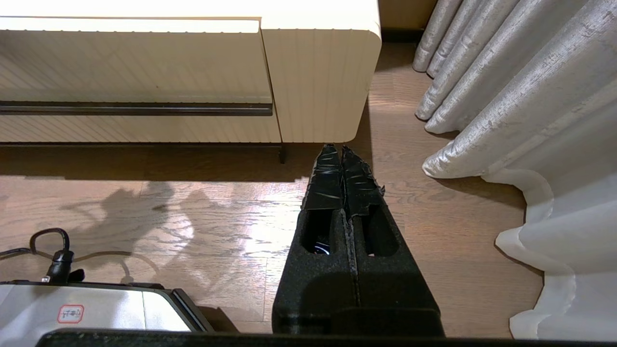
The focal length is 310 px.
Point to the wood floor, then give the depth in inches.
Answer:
458,251, 23.2 inches
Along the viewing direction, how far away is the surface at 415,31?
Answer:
approx. 29.4 inches
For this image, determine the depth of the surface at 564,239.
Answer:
approx. 17.6 inches
